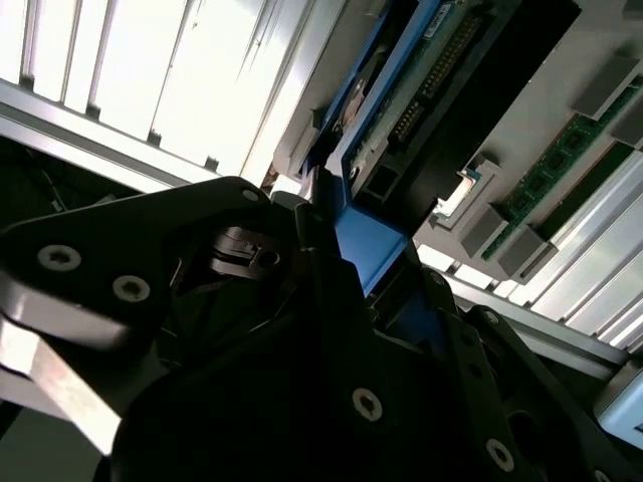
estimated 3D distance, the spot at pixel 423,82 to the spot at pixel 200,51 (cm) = 17.5
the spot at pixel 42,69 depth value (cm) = 23.9
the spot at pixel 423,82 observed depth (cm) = 10.9
